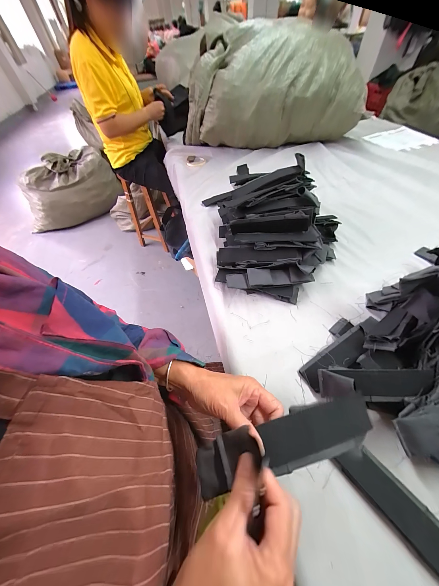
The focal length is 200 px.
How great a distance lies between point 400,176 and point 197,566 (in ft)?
3.96

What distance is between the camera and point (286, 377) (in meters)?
0.38

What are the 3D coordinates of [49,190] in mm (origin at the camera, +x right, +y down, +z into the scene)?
(-1581, -953, 1892)

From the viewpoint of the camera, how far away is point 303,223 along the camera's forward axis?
47.6cm

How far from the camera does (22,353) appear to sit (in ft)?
0.44

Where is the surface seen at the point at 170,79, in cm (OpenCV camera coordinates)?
(-40.1, -173.8, 165.8)

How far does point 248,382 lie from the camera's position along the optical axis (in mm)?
251

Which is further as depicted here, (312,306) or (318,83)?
(318,83)

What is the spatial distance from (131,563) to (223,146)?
1.31 metres

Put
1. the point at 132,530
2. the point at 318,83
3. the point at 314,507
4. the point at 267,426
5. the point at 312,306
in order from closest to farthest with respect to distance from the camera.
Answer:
the point at 132,530 → the point at 267,426 → the point at 314,507 → the point at 312,306 → the point at 318,83

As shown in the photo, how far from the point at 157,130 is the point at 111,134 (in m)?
0.56

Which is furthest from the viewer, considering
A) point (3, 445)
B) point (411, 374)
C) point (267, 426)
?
point (411, 374)

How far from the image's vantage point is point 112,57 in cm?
97.8

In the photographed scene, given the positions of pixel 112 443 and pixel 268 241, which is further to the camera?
pixel 268 241

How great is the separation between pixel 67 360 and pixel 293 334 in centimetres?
38.2

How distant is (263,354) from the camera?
0.40 metres

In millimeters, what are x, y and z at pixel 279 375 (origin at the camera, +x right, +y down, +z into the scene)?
(112, 155, 380)

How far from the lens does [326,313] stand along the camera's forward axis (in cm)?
44.6

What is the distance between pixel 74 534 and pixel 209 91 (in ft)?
4.22

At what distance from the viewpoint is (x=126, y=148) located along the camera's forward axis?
1163 millimetres

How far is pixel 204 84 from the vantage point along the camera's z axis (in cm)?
86.8

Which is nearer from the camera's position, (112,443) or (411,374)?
(112,443)

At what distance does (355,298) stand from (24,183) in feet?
8.83
